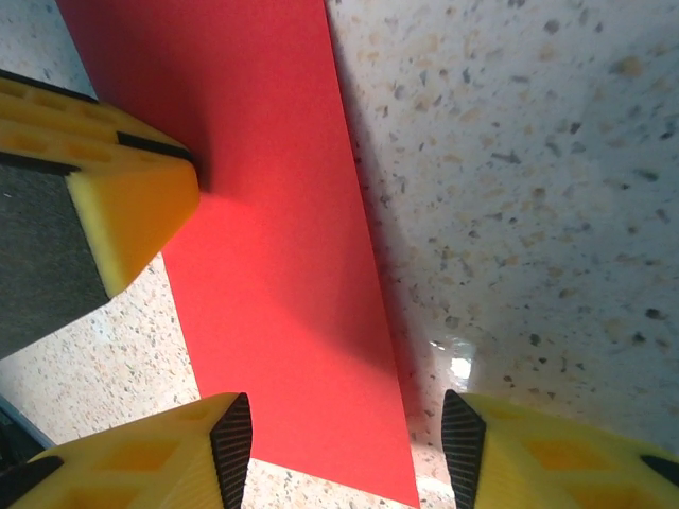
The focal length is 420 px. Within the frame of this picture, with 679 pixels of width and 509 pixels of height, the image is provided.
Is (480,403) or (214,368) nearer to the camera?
(480,403)

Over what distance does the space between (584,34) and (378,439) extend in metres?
0.107

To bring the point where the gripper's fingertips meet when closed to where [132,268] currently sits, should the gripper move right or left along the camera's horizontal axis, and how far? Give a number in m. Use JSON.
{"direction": "left", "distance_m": 0.055}

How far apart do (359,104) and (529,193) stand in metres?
0.043

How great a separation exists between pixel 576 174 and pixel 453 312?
0.039 metres

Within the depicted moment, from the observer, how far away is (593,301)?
78 mm

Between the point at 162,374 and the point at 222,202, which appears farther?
the point at 162,374

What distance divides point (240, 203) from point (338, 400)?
6.7 centimetres

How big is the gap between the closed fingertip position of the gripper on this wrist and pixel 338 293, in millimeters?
33

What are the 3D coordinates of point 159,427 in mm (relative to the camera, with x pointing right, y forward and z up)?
(-32, 73, -30)

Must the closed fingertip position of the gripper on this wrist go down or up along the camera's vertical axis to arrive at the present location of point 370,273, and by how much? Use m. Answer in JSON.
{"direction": "up", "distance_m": 0.031}

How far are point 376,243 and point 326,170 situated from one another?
0.022 m

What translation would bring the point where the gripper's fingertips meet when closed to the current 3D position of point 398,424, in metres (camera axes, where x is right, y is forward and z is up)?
(0.014, 0.021, -0.011)

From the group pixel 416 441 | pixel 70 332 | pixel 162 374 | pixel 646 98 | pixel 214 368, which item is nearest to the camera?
pixel 646 98

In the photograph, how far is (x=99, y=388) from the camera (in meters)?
0.239

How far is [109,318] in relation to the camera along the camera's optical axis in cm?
20.5

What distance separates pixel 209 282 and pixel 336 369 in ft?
0.184

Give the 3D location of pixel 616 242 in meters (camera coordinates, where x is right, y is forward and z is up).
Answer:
(0.049, 0.073, 0.003)

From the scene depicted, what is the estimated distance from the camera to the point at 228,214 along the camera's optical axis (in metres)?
0.130

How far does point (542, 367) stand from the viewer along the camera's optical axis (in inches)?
3.42

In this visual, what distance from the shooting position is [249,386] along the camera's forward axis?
14.9cm

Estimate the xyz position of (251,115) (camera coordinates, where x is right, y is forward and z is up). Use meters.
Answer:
(-0.024, 0.113, 0.039)

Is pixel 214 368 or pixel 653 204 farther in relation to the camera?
pixel 214 368

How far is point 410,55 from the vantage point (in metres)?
0.086

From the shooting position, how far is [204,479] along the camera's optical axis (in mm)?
66

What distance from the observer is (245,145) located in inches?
4.64

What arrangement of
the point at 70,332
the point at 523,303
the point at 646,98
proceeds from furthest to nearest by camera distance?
the point at 70,332 → the point at 523,303 → the point at 646,98
